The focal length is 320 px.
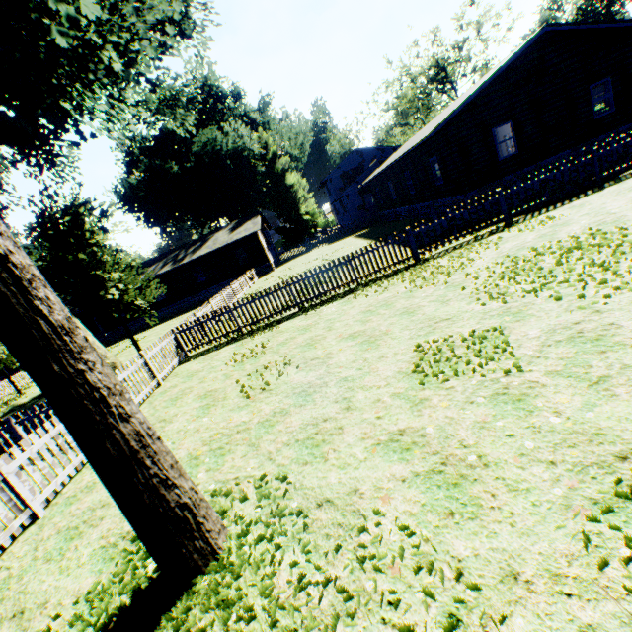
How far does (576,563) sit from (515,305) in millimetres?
4558

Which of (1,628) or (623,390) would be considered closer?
(623,390)

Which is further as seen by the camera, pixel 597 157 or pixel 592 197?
pixel 597 157

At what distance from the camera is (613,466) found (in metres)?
2.67

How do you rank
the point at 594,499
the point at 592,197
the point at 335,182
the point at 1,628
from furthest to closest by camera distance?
the point at 335,182, the point at 592,197, the point at 1,628, the point at 594,499

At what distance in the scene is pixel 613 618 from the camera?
1895 mm

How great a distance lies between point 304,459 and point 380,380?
185 cm

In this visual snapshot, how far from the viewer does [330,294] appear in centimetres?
1250

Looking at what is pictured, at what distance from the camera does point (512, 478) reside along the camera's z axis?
2922mm

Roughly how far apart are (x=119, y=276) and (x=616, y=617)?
15279 millimetres

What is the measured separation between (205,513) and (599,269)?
24.7ft

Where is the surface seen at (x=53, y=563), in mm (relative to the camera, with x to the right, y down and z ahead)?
(-3672, 3465, 4426)

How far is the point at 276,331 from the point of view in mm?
11031

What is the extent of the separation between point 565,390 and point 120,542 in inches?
234

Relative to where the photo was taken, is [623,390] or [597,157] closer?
[623,390]

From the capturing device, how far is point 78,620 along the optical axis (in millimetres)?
3385

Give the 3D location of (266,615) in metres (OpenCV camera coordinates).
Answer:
(-0.42, 2.55, 2.69)

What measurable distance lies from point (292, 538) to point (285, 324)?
27.5ft

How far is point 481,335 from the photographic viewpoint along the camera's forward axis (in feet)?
17.3

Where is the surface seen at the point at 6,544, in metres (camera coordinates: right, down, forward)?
(-5.06, 3.73, 5.16)

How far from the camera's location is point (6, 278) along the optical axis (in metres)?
2.53

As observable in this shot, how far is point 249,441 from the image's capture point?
5.26 meters

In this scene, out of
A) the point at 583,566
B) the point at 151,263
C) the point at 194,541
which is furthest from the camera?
the point at 151,263
